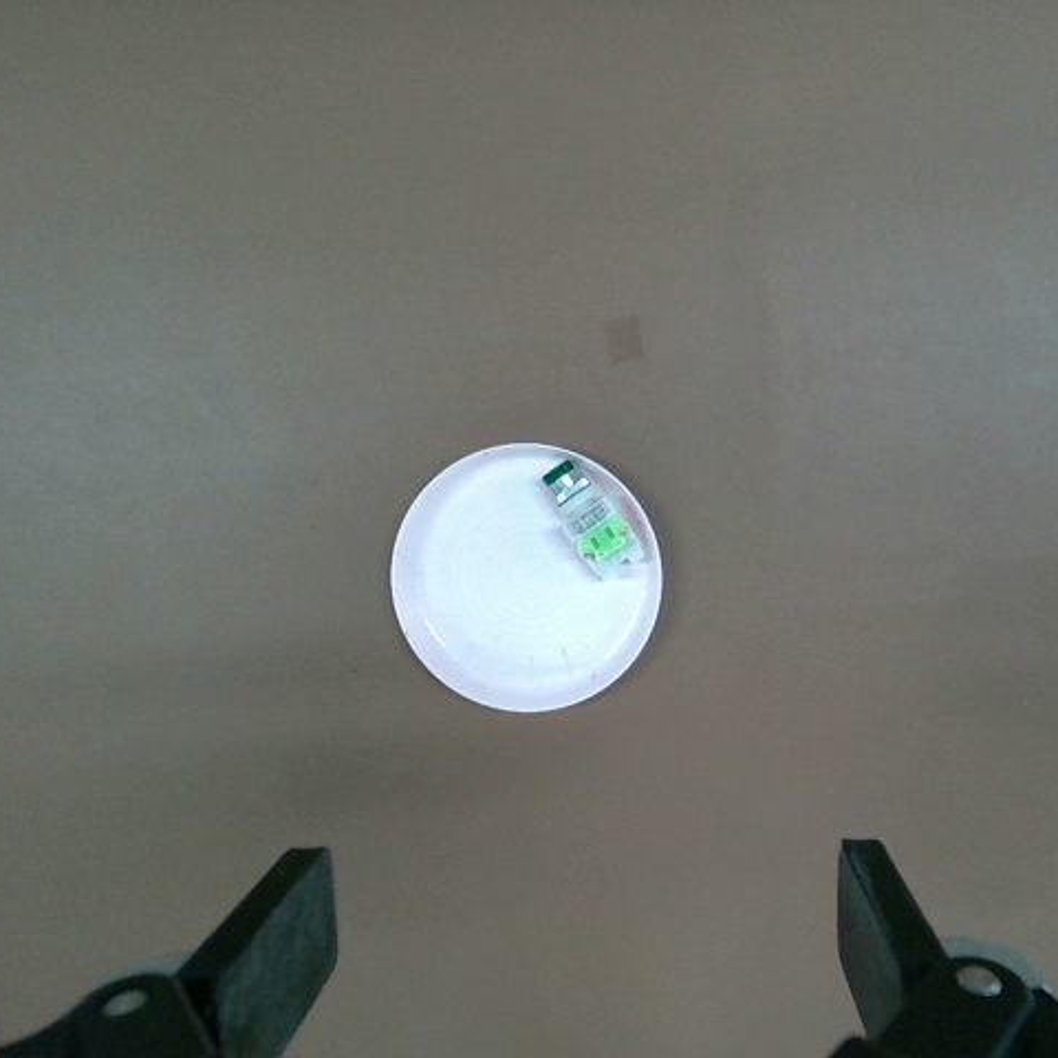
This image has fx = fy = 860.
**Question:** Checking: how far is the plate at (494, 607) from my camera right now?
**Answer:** Around 59.9cm

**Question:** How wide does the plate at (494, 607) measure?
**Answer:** Around 18.6cm

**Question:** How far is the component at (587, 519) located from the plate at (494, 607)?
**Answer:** Around 9.5cm

